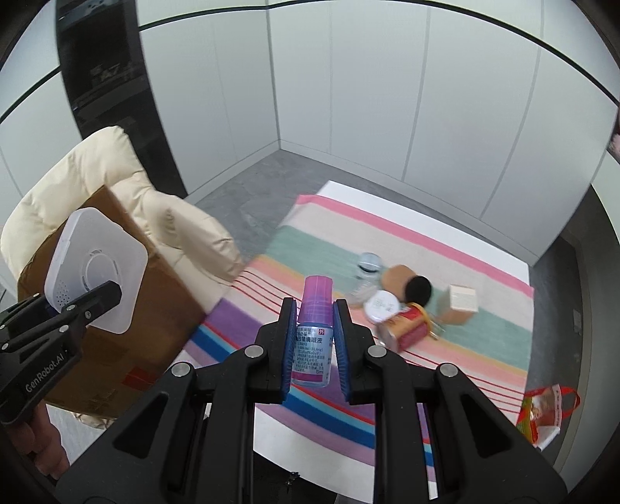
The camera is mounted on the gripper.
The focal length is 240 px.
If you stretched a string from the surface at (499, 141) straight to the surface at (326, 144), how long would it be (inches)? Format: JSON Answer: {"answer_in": 38.3}
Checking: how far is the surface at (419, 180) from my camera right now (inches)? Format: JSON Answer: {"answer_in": 44.1}
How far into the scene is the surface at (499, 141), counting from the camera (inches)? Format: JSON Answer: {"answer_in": 27.6}
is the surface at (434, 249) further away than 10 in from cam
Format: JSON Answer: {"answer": true}
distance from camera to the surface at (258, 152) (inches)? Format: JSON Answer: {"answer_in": 58.4}
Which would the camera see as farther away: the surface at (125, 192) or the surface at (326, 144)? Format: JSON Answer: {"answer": "surface at (326, 144)"}
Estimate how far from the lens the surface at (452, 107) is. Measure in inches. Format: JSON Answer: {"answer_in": 29.8}
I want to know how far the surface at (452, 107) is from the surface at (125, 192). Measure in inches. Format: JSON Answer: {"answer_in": 47.3}
